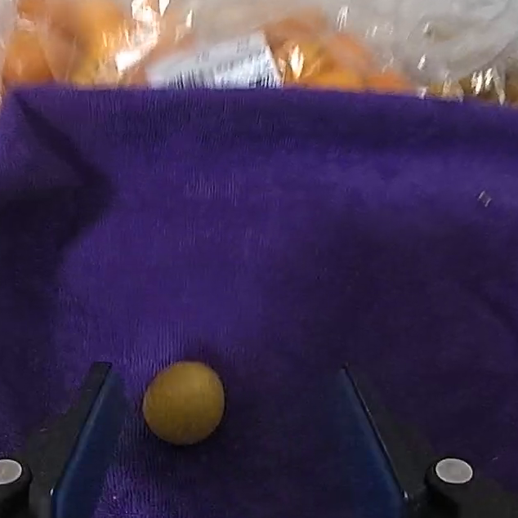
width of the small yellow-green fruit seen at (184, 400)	2.3 centimetres
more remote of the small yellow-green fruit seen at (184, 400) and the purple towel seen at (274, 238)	The purple towel
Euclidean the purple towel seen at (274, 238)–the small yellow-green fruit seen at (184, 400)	8.2 centimetres
